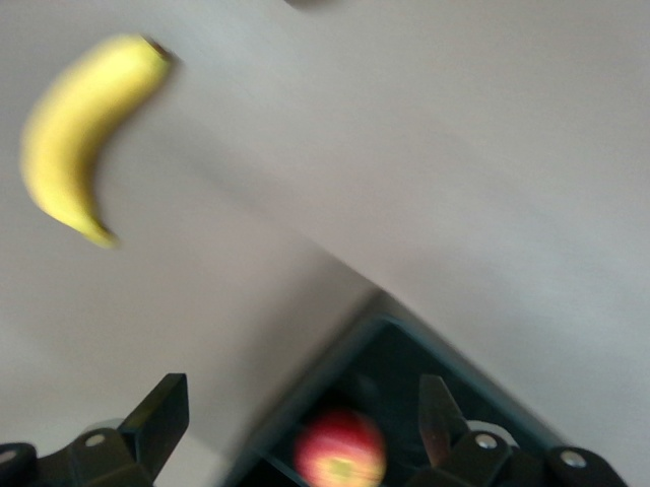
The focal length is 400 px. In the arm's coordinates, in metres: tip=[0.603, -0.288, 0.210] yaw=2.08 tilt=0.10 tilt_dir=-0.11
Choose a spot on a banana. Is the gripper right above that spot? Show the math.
Banana: pixel (95, 93)
Where the gripper would land: (330, 275)
Error right in the picture ≈ -0.189 m
Error up in the picture ≈ 0.165 m
Picture right, in the arm's axes = (cos(yaw), sin(yaw)) = (cos(2.08), sin(2.08)) = (-0.487, 0.873)
Picture up, in the arm's axes = (-sin(yaw), cos(yaw)) = (-0.873, -0.487)
Move = error right × picture right + error up × picture up = -0.189 × (-0.487, 0.873) + 0.165 × (-0.873, -0.487) = (-0.052, -0.245) m
New position = tip + move = (0.603, -0.288) + (-0.052, -0.245) = (0.551, -0.533) m
Length of the move = √((-0.052)² + (-0.245)²) = 0.250 m
Lined up (within 0.02 m)? 0.250 ≥ 0.02, so no
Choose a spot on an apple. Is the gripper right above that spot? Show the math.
Apple: pixel (341, 446)
Where the gripper would land: (330, 275)
Error right in the picture ≈ 0.010 m
Error up in the picture ≈ -0.137 m
Picture right, in the arm's axes = (cos(yaw), sin(yaw)) = (cos(2.08), sin(2.08)) = (-0.487, 0.873)
Picture up, in the arm's axes = (-sin(yaw), cos(yaw)) = (-0.873, -0.487)
Move = error right × picture right + error up × picture up = 0.010 × (-0.487, 0.873) + (-0.137) × (-0.873, -0.487) = (0.115, 0.075) m
New position = tip + move = (0.603, -0.288) + (0.115, 0.075) = (0.718, -0.213) m
Length of the move = √(0.115² + 0.075²) = 0.137 m
Lined up (within 0.02 m)? 0.137 ≥ 0.02, so no
